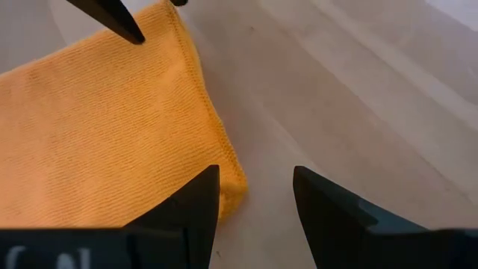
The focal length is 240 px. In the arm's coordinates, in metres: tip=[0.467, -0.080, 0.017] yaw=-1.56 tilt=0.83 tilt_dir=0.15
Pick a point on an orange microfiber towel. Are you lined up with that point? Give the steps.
Orange microfiber towel: at (112, 135)
Where the gripper would land if lowered straight down: (265, 189)
Offset right in the image ≈ -0.093 m
Offset up in the image ≈ 0.034 m
Image right, in the arm's axes = (cos(yaw), sin(yaw)) = (cos(-1.56), sin(-1.56)) = (0.011, -1.000)
Image up, in the arm's axes = (-sin(yaw), cos(yaw)) = (1.000, 0.011)
Move = offset right × image right + offset up × image up = -0.093 × (0.011, -1.000) + 0.034 × (1.000, 0.011) = (0.033, 0.093) m
New position = tip + move = (0.467, -0.080) + (0.033, 0.093) = (0.500, 0.013) m
Length of the move = √(0.033² + 0.093²) = 0.099 m
Lined up (within 0.02 m)? 0.099 ≥ 0.02, so no
